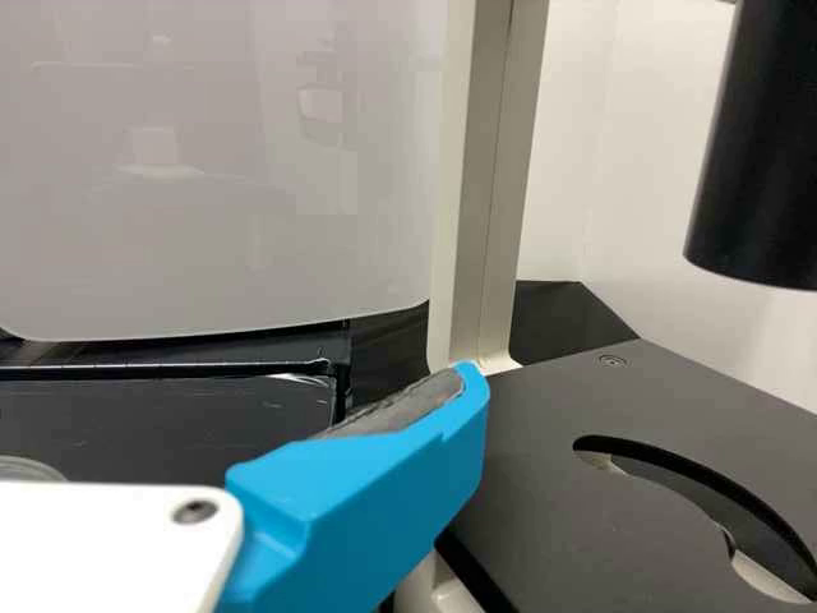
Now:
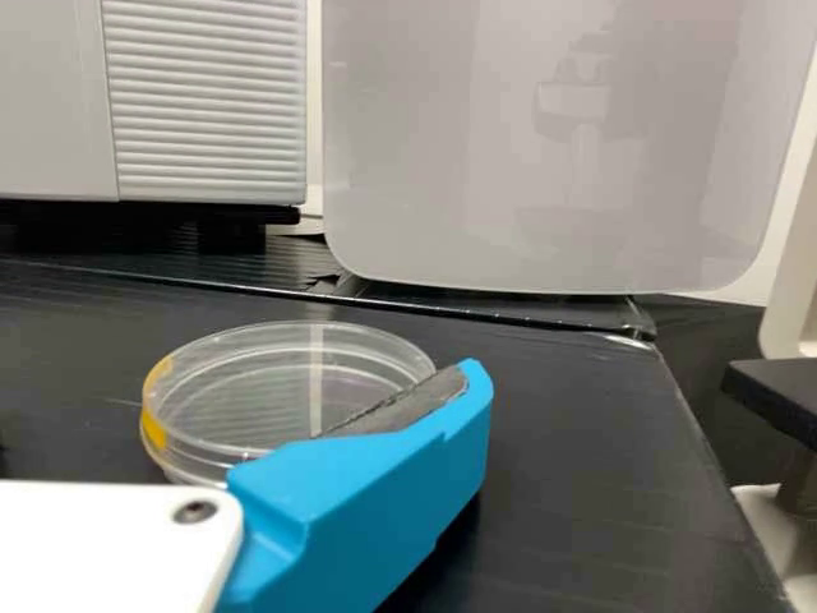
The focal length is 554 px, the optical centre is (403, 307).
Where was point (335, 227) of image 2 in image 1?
out of view
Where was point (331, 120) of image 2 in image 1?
out of view
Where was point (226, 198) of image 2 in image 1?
out of view
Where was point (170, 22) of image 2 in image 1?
out of view
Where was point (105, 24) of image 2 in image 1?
out of view
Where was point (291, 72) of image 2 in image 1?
out of view
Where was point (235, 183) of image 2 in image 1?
out of view
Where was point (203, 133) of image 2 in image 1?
out of view
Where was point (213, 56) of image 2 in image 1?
out of view
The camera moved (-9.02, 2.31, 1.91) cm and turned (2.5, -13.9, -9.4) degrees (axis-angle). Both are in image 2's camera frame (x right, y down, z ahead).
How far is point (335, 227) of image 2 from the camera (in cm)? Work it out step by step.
Match in image 1: out of view, so can't triangulate
Depth ≈ 28.8 cm
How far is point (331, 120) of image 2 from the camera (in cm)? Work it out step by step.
Match in image 1: out of view, so can't triangulate
Depth ≈ 27.3 cm
